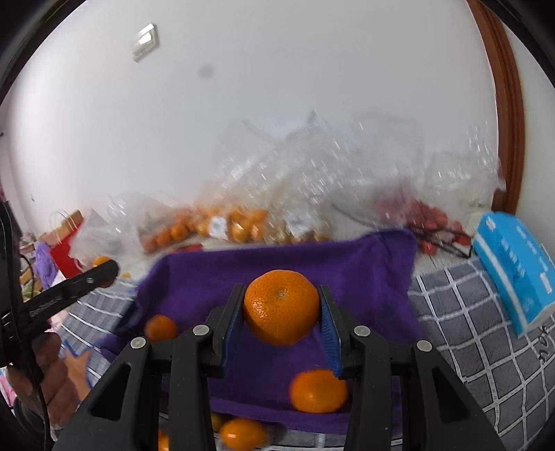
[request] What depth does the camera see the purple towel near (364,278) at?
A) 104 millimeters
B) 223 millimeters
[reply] B) 223 millimeters
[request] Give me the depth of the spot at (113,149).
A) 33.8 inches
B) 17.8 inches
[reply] B) 17.8 inches
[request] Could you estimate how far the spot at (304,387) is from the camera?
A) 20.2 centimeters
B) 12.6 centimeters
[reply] B) 12.6 centimeters
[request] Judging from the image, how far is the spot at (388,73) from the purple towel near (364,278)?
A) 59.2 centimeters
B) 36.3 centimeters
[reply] B) 36.3 centimeters
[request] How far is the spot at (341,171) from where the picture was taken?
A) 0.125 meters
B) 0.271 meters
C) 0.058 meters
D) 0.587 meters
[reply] B) 0.271 meters
